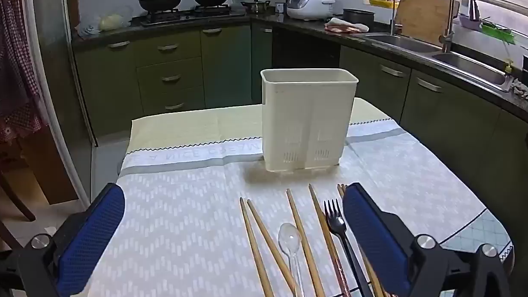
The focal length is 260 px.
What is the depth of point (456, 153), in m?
0.699
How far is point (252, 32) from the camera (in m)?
1.927
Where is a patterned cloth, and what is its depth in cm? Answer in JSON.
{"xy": [10, 76], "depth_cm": 83.3}
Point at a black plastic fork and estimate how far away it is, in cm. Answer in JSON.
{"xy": [334, 217], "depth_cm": 32.7}
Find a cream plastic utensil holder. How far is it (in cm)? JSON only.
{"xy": [305, 103], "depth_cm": 37.2}
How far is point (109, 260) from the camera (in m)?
0.271
